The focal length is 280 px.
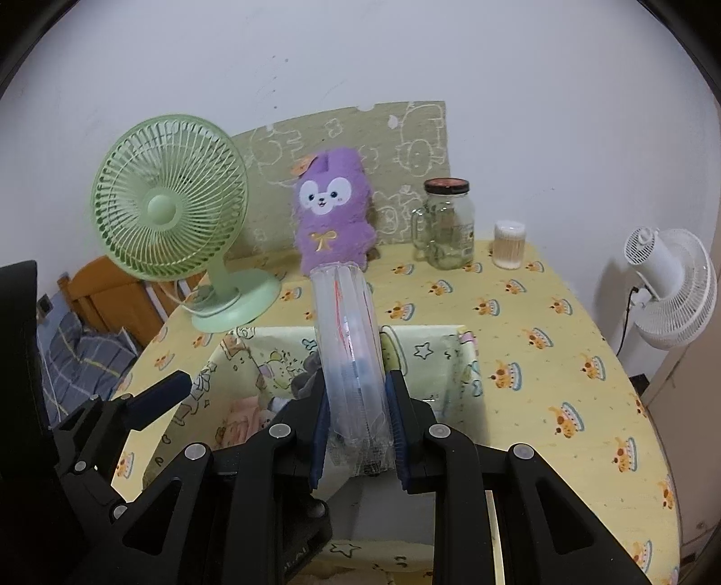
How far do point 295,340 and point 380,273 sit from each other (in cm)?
27.4

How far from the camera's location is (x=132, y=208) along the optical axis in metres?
0.232

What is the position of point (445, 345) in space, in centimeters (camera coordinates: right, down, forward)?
(6.3, 2.7, 19.3)

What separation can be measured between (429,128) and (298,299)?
1.233 feet

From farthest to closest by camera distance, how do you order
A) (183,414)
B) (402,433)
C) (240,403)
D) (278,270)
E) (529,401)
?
(278,270), (529,401), (240,403), (183,414), (402,433)

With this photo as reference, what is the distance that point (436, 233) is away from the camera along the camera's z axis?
40.9 centimetres

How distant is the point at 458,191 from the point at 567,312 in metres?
0.235

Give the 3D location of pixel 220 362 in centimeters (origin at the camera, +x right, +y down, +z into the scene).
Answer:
(-11.1, 4.3, 20.1)

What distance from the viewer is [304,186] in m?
0.433

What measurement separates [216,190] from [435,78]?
40.5 centimetres

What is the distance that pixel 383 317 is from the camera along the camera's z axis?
364 millimetres

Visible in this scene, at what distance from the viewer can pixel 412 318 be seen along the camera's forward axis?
0.354m

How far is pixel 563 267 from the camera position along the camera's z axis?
1.711 feet

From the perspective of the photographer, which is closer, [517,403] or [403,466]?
[403,466]

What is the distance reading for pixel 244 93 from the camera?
0.376 meters

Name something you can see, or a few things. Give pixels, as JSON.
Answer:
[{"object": "clear zip bag", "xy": [349, 342]}]

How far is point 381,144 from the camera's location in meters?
0.433

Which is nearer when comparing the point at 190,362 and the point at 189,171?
the point at 189,171
